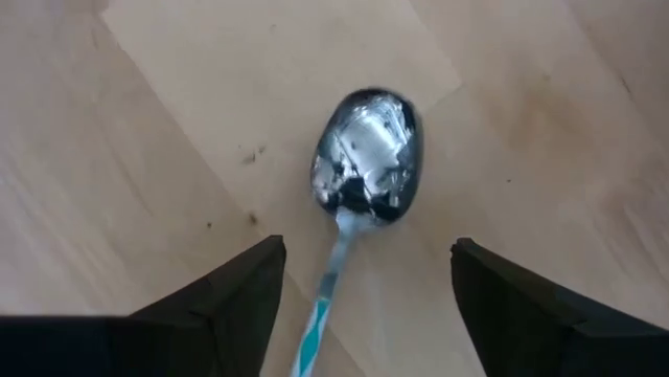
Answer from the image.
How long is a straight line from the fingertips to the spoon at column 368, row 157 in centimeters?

3.0

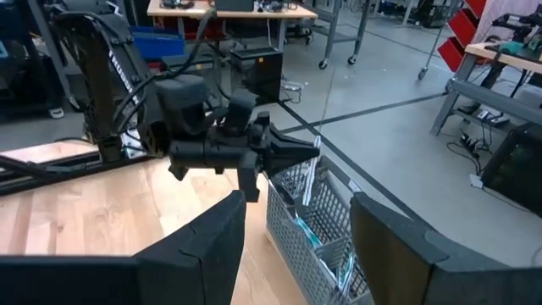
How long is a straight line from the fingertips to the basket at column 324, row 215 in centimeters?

43.5

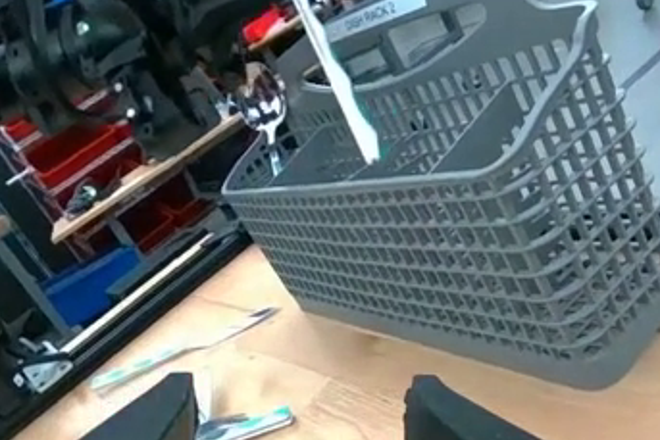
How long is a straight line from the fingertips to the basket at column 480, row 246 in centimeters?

22.5

